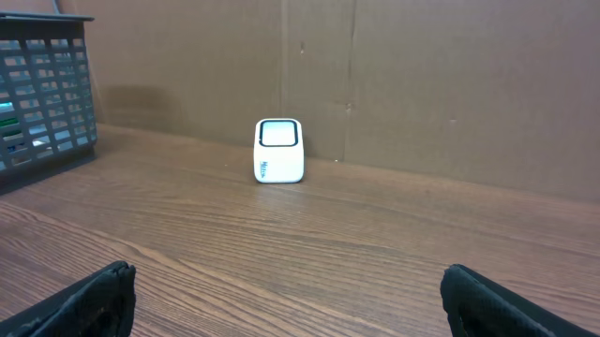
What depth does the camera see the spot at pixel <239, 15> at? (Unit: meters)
0.630

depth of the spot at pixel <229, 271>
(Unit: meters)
0.356

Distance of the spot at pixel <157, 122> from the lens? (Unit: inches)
33.3

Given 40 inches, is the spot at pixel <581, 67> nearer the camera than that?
yes

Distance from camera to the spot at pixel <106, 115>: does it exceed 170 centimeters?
no

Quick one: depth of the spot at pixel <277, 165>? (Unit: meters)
0.546

